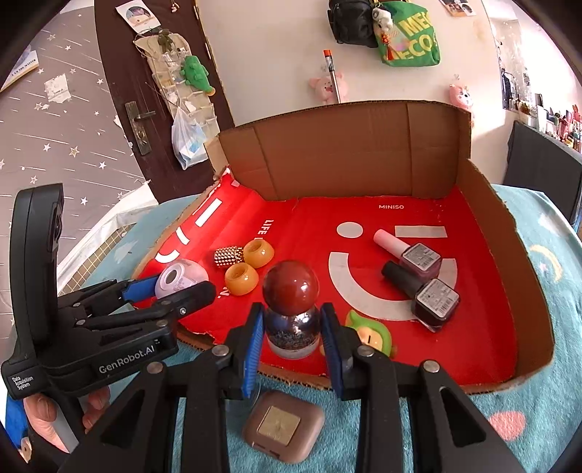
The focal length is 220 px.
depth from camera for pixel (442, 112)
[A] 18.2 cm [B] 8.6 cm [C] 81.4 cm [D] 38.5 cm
A
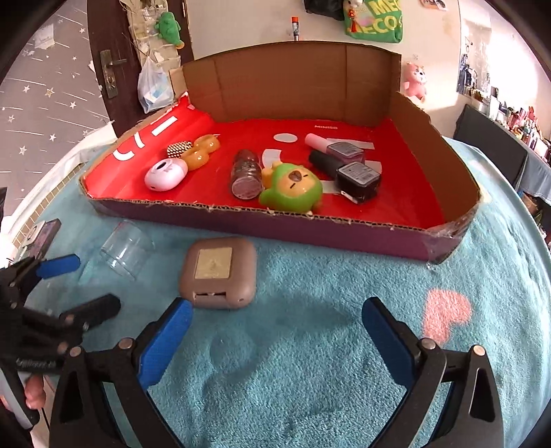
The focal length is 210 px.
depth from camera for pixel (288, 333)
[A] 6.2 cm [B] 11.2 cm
B
